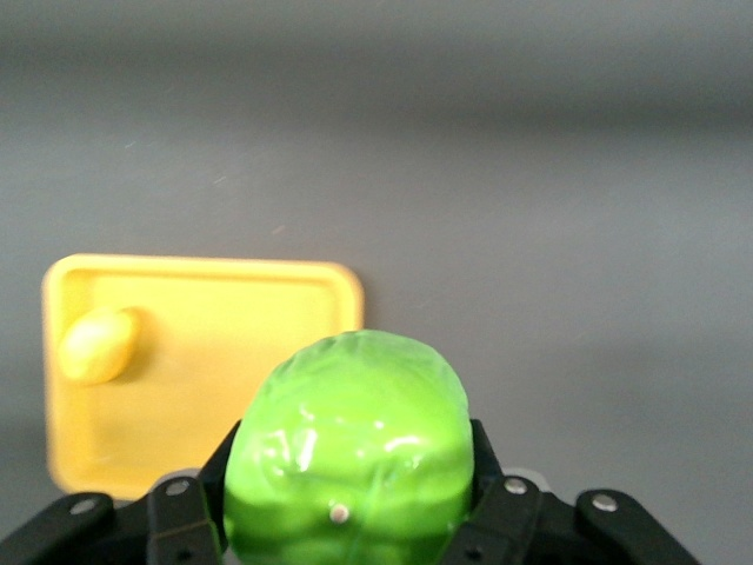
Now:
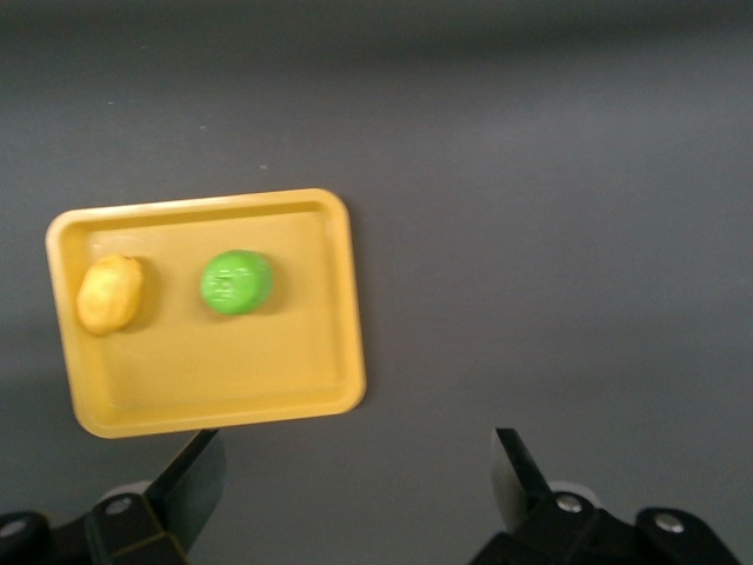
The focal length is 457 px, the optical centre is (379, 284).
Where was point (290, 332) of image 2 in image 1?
hidden
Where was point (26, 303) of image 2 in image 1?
[22, 338]
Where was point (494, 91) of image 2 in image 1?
[549, 175]
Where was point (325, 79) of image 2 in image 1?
[356, 142]
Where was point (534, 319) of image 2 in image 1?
[560, 440]
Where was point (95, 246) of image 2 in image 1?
[95, 291]
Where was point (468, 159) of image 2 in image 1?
[507, 249]
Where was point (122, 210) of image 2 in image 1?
[123, 260]
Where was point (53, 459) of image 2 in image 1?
[27, 500]
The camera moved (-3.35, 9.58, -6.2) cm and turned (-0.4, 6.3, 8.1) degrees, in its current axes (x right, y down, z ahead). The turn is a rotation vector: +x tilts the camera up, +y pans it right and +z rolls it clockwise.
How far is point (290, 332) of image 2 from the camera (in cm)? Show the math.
Match in image 1: hidden, so can't triangulate
Depth by eye ~ 54.9 cm
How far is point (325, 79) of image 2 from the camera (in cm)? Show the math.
Match in image 1: (356, 142)
Lens distortion: small
With the camera's turn undone = (356, 142) rotated by (0.4, -6.3, -8.1) degrees = (285, 145)
Disparity in y = 145 - 79 = 66 px
Pixels from centre = 145 - 284 = -139 px
Depth = (focal length * move down - pixels from centre * move ahead) / disparity = (457 * 9.58 - (-139) * (-6.2)) / 66 = (4378.06 - 861.8) / 66 = 3516.26 / 66 = 53.3 cm
